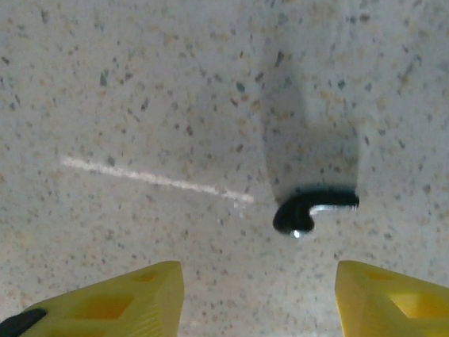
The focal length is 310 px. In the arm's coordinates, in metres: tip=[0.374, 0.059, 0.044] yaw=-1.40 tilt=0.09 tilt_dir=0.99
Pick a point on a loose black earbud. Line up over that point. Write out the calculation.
Loose black earbud: at (312, 208)
Going straight down, the gripper lands at: (263, 213)
Error right in the picture ≈ 0.019 m
Error up in the picture ≈ 0.005 m
Picture right, in the arm's axes = (cos(yaw), sin(yaw)) = (cos(-1.40), sin(-1.40)) = (0.170, -0.985)
Picture up, in the arm's axes = (-sin(yaw), cos(yaw)) = (0.985, 0.170)
Move = error right × picture right + error up × picture up = 0.019 × (0.170, -0.985) + 0.005 × (0.985, 0.170) = (0.008, -0.018) m
Goal = tip + move = (0.374, 0.059) + (0.008, -0.018) = (0.382, 0.041) m
Distance to move = √(0.008² + (-0.018)²) = 0.01970 m
Already lined up (within 0.02 m)? 0.01970 < 0.02, so yes
